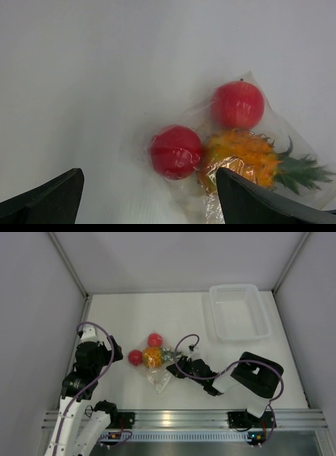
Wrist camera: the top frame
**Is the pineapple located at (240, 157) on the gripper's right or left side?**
right

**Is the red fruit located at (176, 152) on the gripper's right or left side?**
right

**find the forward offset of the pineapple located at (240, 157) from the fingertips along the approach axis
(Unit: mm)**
95

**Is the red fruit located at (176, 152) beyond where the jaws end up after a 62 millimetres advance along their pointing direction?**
yep

